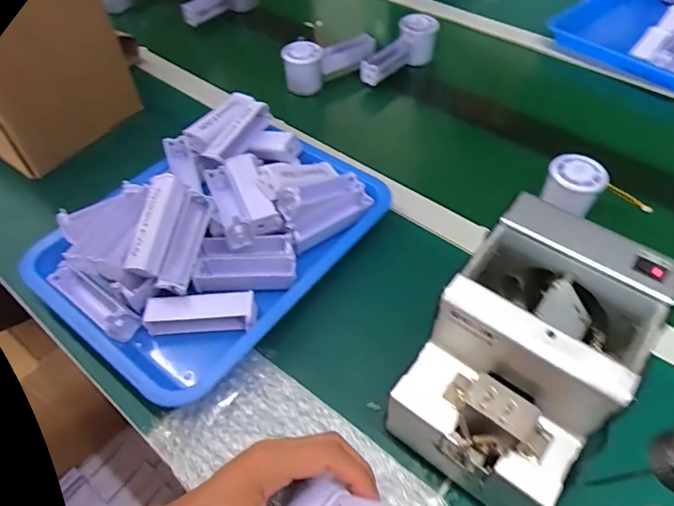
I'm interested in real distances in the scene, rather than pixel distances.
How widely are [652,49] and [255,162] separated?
65.8 centimetres

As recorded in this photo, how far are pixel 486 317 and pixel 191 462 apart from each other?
271mm

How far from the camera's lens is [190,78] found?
2.526 ft

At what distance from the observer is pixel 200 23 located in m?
0.941

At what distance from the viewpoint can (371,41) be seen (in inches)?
30.35

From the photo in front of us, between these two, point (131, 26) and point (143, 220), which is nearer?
point (143, 220)

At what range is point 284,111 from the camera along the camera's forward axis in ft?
2.509

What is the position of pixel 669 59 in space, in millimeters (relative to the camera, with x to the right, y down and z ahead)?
(494, -287, 713)

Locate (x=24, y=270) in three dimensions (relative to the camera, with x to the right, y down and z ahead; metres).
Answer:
(-0.327, 0.018, 0.501)

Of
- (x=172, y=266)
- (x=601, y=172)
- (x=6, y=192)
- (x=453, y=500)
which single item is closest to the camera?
(x=453, y=500)

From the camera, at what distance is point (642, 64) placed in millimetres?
734

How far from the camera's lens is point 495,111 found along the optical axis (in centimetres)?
124.2

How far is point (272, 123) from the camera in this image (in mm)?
618

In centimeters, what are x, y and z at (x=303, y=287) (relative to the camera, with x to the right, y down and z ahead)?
(-3.3, 3.3, 46.6)

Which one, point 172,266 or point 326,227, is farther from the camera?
point 326,227

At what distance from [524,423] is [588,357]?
2.35 inches

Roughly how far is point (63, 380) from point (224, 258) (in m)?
0.575

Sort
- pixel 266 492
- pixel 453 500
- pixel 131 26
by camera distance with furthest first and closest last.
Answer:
pixel 131 26
pixel 453 500
pixel 266 492

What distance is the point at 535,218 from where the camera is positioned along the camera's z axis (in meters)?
0.358

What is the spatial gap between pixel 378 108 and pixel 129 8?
0.686m

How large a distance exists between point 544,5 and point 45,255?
41.47 inches

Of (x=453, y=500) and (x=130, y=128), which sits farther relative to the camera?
(x=130, y=128)

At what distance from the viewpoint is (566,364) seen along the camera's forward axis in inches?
11.44
